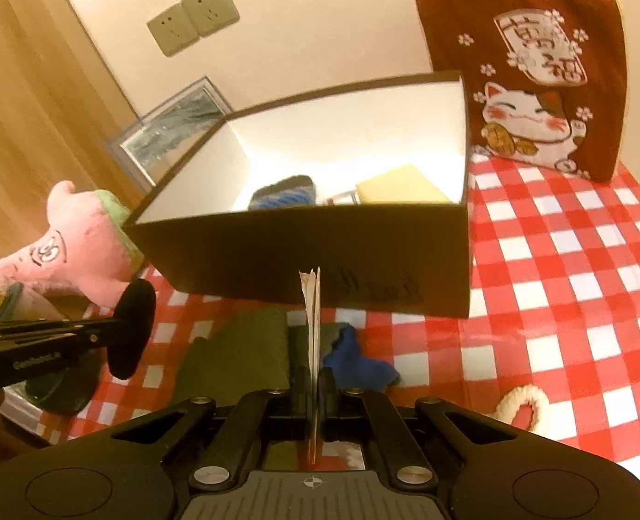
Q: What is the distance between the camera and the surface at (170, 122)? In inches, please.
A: ~21.0 inches.
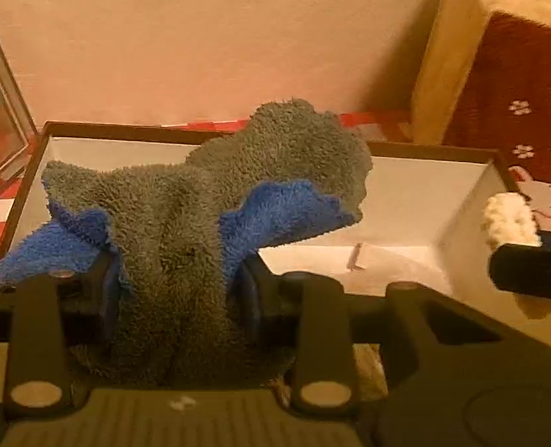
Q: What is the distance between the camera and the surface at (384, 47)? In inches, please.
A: ~20.9 inches.
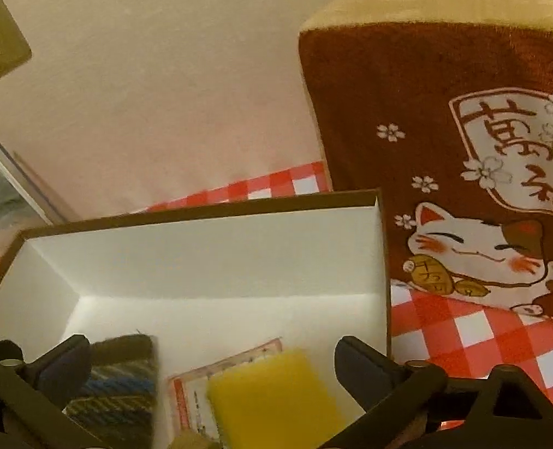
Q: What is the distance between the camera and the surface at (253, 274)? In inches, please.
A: ~13.6 inches.
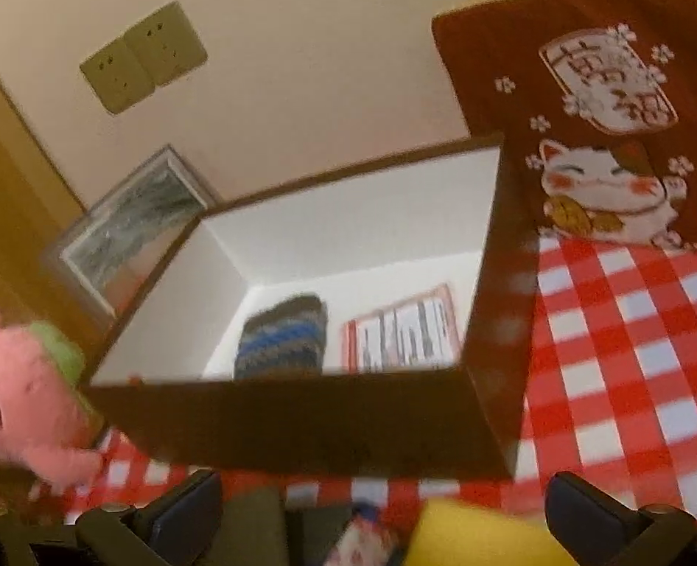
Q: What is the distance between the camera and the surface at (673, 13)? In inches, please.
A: ~11.0 inches.
